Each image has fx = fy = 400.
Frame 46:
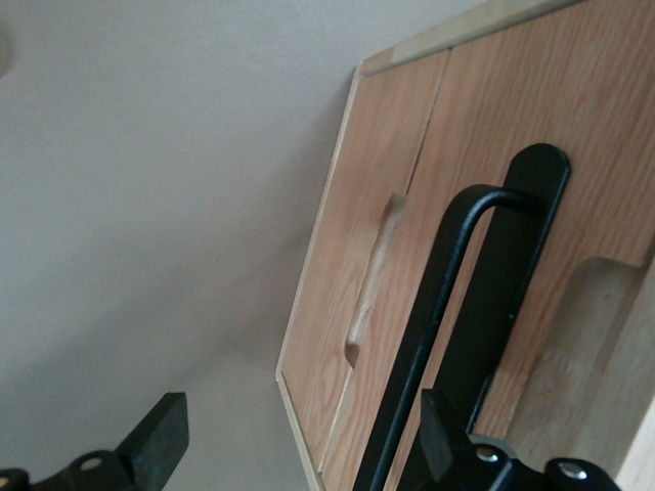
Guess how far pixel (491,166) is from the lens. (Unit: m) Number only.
0.187
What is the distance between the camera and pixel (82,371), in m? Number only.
0.362
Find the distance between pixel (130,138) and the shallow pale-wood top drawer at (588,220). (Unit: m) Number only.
0.321
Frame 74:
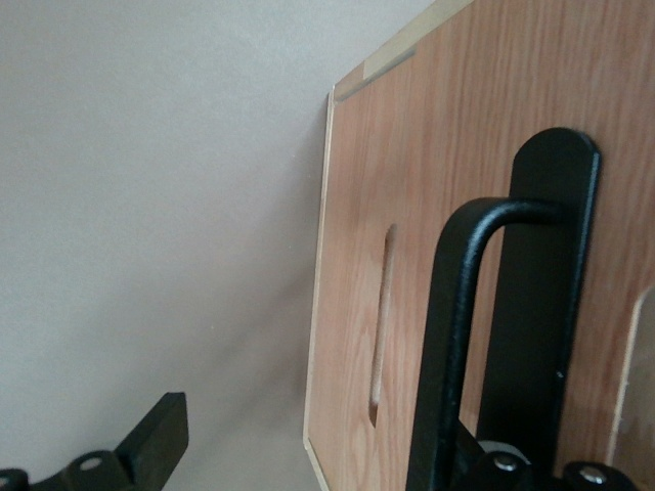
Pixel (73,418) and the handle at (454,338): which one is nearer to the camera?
handle at (454,338)
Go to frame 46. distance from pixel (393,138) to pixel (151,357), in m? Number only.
0.298
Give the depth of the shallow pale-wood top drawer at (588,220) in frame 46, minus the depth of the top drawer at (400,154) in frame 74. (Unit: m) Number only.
-0.069
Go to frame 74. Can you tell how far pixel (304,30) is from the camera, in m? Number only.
0.314
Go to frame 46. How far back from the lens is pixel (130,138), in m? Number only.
0.320
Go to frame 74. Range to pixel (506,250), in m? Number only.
0.129
